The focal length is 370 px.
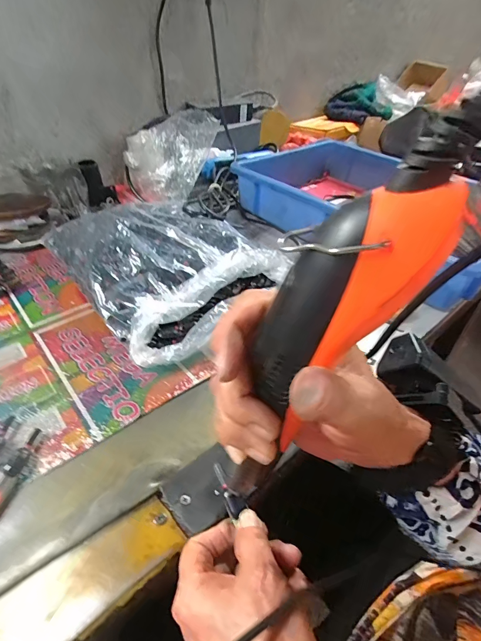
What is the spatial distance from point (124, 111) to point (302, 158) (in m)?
0.369

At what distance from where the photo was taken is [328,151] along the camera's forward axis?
79.9cm

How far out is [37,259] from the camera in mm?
540

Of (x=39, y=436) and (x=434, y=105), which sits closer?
(x=39, y=436)

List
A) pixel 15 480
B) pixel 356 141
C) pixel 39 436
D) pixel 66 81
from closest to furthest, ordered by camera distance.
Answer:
pixel 15 480 < pixel 39 436 < pixel 66 81 < pixel 356 141

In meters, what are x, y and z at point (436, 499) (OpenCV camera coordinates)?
(0.123, 0.113, 0.231)

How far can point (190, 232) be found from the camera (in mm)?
521

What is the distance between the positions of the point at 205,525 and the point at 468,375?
1.373m

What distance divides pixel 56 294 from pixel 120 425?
0.238 metres

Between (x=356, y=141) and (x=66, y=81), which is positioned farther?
(x=356, y=141)

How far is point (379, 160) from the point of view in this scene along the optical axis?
30.31 inches

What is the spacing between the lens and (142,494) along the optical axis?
0.916ft

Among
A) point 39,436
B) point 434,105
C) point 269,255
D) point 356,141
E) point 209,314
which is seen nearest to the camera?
point 39,436

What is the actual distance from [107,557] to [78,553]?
0.067ft

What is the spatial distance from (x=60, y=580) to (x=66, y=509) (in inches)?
1.86

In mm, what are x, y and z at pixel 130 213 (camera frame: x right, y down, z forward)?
(-153, -147, 510)

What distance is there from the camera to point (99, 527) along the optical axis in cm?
26.0

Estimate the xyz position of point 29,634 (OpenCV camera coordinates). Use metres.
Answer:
(-0.128, 0.190, 0.211)

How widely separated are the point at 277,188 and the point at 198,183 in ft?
0.619

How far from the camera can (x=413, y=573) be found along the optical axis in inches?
13.71

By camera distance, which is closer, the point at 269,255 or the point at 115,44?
the point at 269,255

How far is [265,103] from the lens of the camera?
0.906m

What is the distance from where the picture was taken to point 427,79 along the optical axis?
49.44 inches
